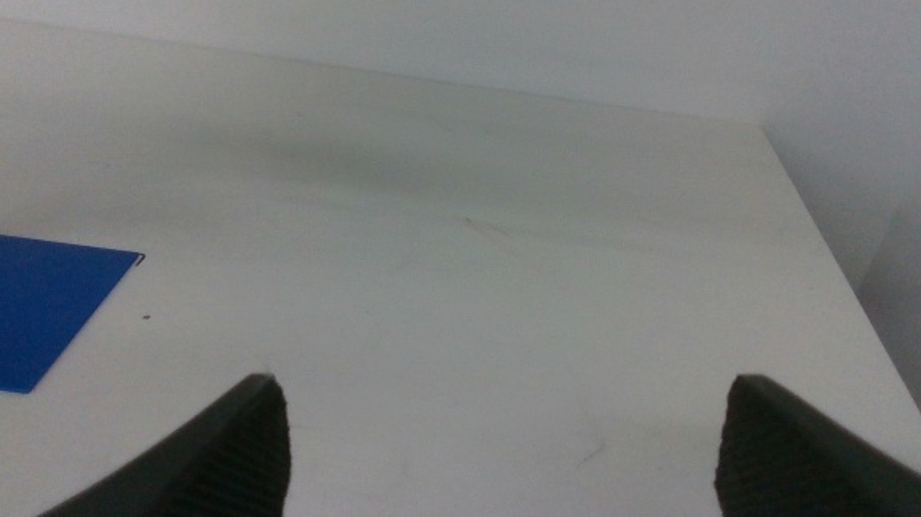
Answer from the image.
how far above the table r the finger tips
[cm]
14.1 cm

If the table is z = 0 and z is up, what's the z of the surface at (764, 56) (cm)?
6.0 cm

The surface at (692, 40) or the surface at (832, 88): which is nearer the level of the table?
The surface at (832, 88)

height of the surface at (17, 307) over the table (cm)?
0.0 cm

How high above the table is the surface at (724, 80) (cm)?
3.6 cm

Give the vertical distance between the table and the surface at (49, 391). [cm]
0.0 cm

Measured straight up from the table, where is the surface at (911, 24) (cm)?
10.1 cm

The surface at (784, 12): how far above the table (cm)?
9.6 cm

